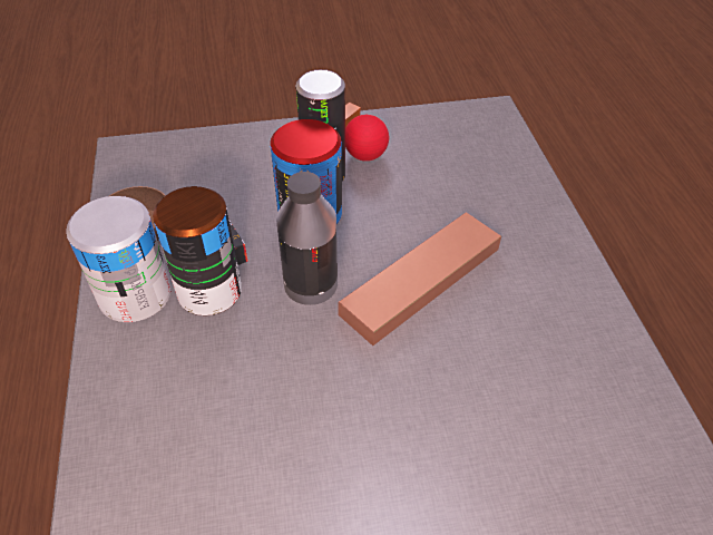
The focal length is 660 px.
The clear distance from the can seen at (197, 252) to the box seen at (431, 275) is 10.5 cm.
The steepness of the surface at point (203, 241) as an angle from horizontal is 90 deg.
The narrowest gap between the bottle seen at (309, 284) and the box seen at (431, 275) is 2.3 cm.
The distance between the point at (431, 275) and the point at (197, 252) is 23.6 cm.
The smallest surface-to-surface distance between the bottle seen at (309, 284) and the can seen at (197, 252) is 4.4 cm.
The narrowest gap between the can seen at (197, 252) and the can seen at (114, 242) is 0.6 cm.
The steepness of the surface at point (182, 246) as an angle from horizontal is 90 deg.
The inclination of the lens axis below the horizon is 48 deg.
